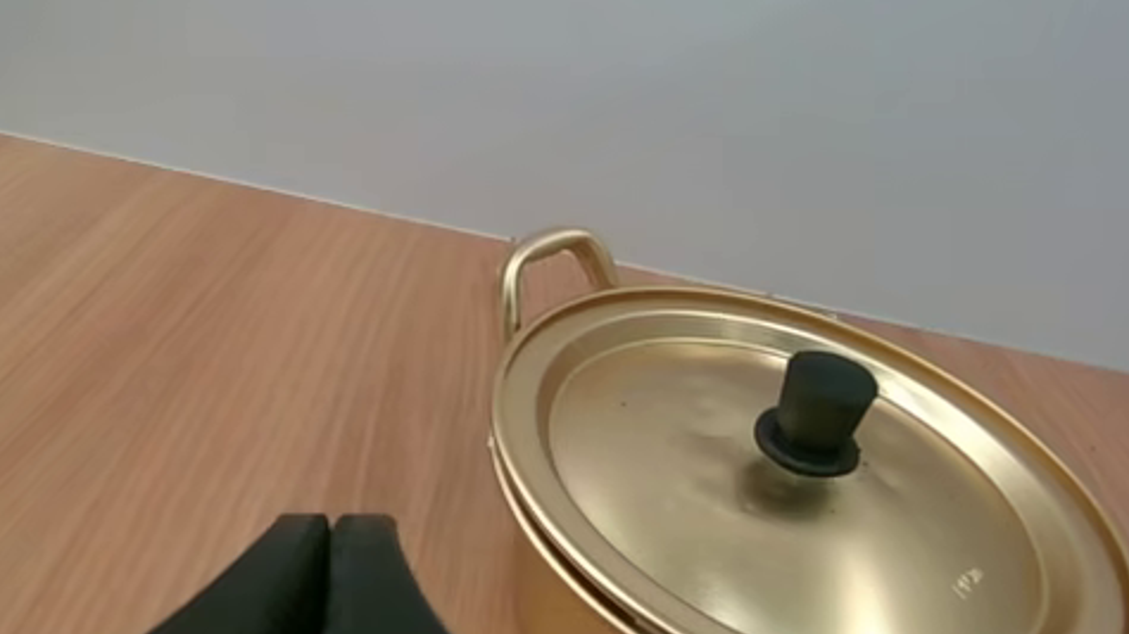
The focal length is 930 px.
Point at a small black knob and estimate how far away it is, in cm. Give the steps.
Pixel: (806, 430)
Edges: (793, 471), (849, 359)
Size in pixels = √((849 − 793)² + (471 − 359)²) = 125 px
Actual size ≈ 3.3 cm
Depth = focal length × actual size ÷ size in pixels = 930 × 3.3 ÷ 125 = 24.6 cm
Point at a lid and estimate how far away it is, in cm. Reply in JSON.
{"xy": [795, 499], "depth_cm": 23.4}
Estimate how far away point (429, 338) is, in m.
0.403
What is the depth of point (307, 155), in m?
0.493
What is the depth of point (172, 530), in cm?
28.9
